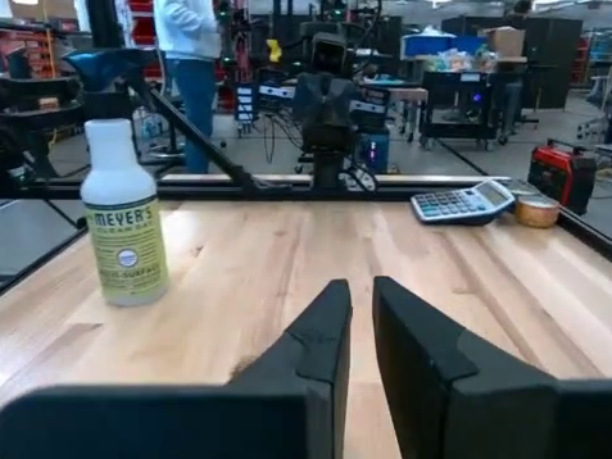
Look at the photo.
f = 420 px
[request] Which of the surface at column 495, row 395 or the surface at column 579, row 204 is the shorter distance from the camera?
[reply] the surface at column 495, row 395
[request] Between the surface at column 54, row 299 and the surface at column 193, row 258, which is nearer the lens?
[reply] the surface at column 54, row 299
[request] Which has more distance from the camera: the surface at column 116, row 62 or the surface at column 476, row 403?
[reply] the surface at column 116, row 62
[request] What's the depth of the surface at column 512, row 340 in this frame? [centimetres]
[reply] 37.5 centimetres
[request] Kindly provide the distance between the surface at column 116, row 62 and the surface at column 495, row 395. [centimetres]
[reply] 41.5 centimetres
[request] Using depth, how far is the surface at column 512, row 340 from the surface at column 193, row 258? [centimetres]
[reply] 37.9 centimetres
